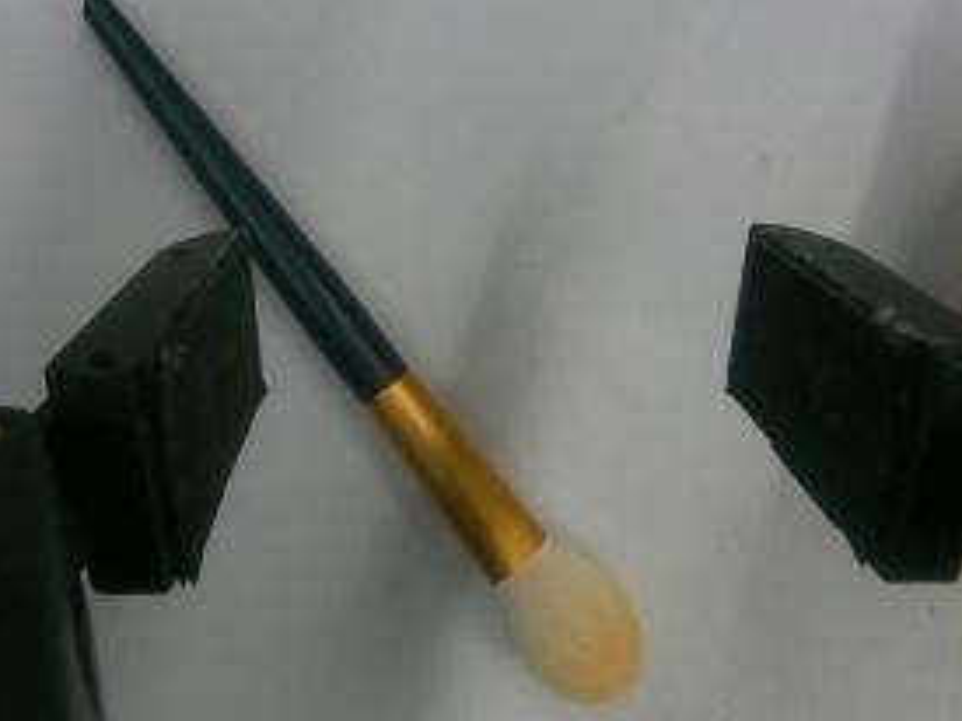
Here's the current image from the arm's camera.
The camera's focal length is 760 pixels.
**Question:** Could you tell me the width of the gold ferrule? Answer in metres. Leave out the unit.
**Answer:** 0.013

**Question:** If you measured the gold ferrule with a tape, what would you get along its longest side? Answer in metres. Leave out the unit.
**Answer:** 0.045

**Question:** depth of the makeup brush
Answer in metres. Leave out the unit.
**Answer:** 0.155

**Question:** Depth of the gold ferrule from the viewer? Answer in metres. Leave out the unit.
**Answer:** 0.154

